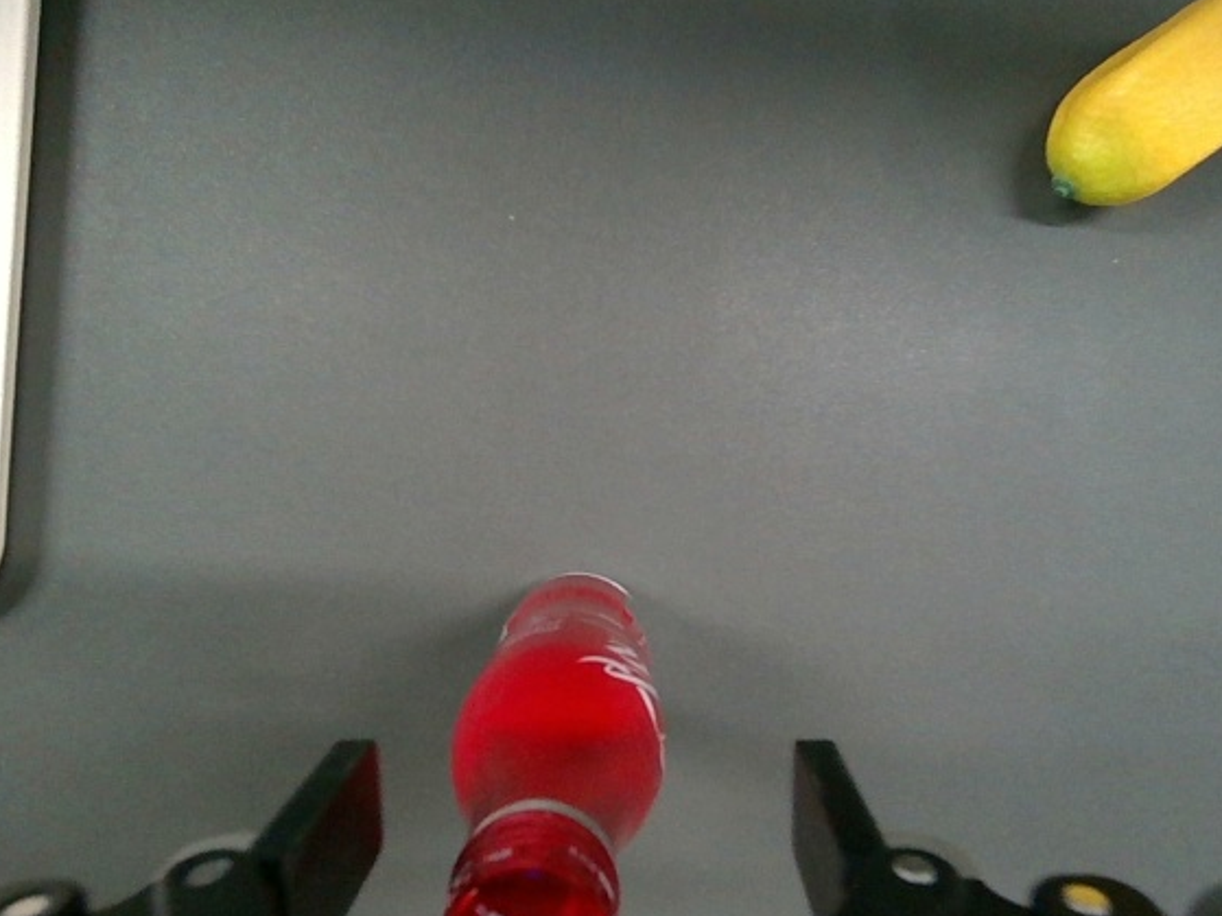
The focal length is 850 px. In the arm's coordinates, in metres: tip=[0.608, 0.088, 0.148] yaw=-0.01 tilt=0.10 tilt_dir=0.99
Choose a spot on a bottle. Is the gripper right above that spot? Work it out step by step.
Bottle: at (558, 733)
Spot straight below the gripper: (578, 726)
Error right in the picture ≈ -0.004 m
Error up in the picture ≈ -0.001 m
Picture right, in the arm's axes = (cos(yaw), sin(yaw)) = (cos(-0.01), sin(-0.01)) = (1.000, -0.010)
Picture up, in the arm's axes = (-sin(yaw), cos(yaw)) = (0.010, 1.000)
Move = error right * picture right + error up * picture up = -0.004 * (1.000, -0.010) + (-0.001) * (0.010, 1.000) = (-0.004, -0.001) m
Target = tip + move = (0.608, 0.088) + (-0.004, -0.001) = (0.604, 0.087) m
Length of the move = sqrt((-0.004)^2 + (-0.001)^2) = 0.004 m
Lined up (within 0.02 m)? 0.004 < 0.02, so yes
